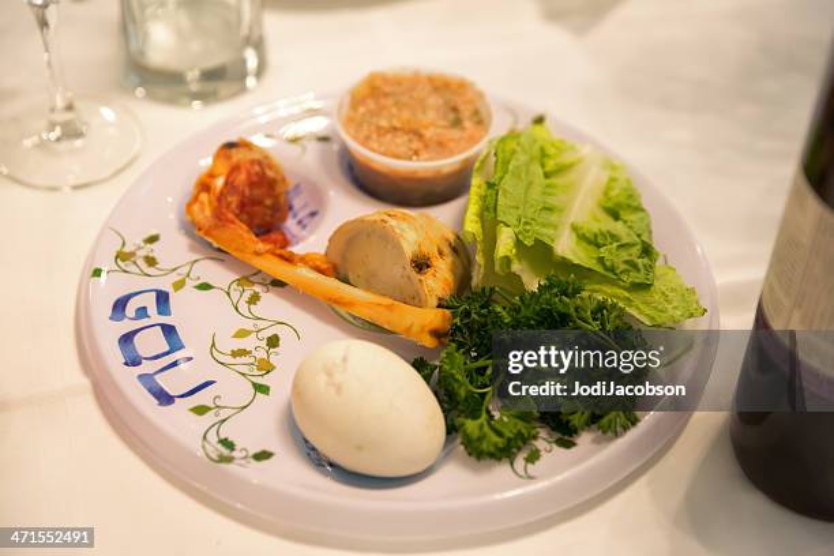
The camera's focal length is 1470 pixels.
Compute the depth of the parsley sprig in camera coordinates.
Roughly 532 millimeters

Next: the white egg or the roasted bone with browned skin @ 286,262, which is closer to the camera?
The white egg

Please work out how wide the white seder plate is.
Roughly 216 millimeters

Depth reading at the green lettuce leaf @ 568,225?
Roughly 587 millimeters

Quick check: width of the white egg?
Roughly 42 millimeters

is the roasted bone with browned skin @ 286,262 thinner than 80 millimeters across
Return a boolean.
True

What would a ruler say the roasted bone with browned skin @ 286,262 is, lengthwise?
Roughly 115 millimeters

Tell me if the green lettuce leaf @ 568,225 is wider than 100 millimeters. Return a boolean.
False

